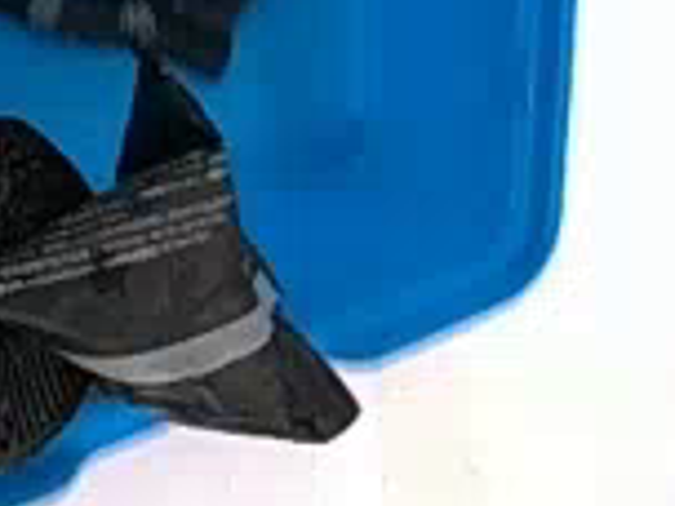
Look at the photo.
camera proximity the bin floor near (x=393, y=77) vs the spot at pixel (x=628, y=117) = the bin floor near (x=393, y=77)
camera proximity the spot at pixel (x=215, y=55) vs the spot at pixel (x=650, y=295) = the spot at pixel (x=215, y=55)
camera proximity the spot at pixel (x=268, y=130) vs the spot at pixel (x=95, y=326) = the spot at pixel (x=95, y=326)
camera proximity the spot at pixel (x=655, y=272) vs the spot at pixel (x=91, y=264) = the spot at pixel (x=91, y=264)
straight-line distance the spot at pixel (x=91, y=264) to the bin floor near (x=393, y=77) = 0.182 metres
